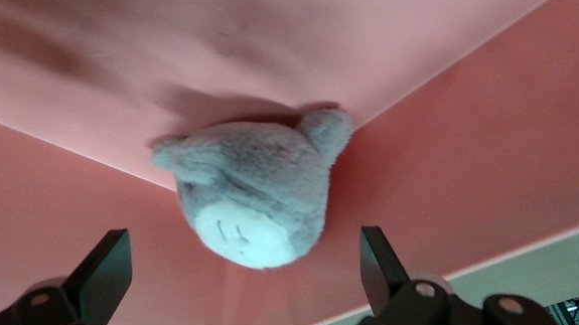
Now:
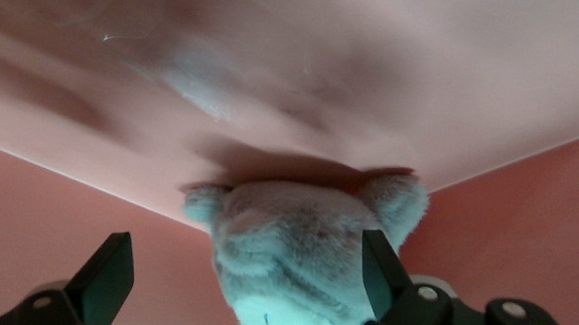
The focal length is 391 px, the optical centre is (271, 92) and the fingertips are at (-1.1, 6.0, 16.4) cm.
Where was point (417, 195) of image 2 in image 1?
[340, 120]
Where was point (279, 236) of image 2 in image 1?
[220, 151]
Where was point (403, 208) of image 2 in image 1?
[328, 131]
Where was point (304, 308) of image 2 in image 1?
[245, 206]
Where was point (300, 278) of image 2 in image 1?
[239, 181]
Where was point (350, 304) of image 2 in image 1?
[282, 199]
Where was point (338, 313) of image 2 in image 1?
[272, 207]
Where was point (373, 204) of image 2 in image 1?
[304, 131]
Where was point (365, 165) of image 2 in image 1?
[298, 103]
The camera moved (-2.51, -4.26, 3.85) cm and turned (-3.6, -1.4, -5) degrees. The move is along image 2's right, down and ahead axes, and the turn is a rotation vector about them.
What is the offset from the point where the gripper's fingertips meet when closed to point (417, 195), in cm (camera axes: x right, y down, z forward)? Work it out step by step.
In image 1: (340, 120)
Lens distortion: small
Without the rotation = (340, 120) rotated by (3.6, 1.4, 5) degrees = (348, 102)
Shift in y = 102 - 195 = -93 px
Pixels from centre = 102 - 92 = 10 px
Depth = (focal length · move down - pixels from centre · move ahead) / shift = (391 · (-4.26) - 10 · 3.85) / (-93) = (-1665.66 - 38.5) / (-93) = -1704.16 / (-93) = 18.3 cm
Right of the camera = (x - centre x) · depth / focal length = (417 - 271) · 18.3 / 391 = 6.8 cm
Down from the camera = (y - centre y) · depth / focal length = (195 - 92) · 18.3 / 391 = 4.8 cm
From the fingertips = (right, down, depth) - fingertips = (6.8, 4.8, 18.3) - (-1.1, 6.0, 16.4) = (7.9, -1.2, 1.9) cm
Between the fingers? no
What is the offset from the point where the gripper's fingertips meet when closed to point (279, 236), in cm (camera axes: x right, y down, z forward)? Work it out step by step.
In image 1: (220, 151)
Lens distortion: small
Without the rotation = (220, 151) rotated by (3.6, 1.4, 5) degrees = (226, 122)
Shift in y = 122 - 236 = -114 px
Pixels from centre = 122 - 92 = 30 px
Depth = (focal length · move down - pixels from centre · move ahead) / shift = (391 · (-4.26) - 30 · 3.85) / (-114) = (-1665.66 - 115.5) / (-114) = -1781.16 / (-114) = 15.6 cm
Right of the camera = (x - centre x) · depth / focal length = (279 - 271) · 15.6 / 391 = 0.3 cm
Down from the camera = (y - centre y) · depth / focal length = (236 - 92) · 15.6 / 391 = 5.7 cm
From the fingertips = (right, down, depth) - fingertips = (0.3, 5.7, 15.6) - (-1.1, 6.0, 16.4) = (1.4, -0.3, -0.8) cm
Between the fingers? yes
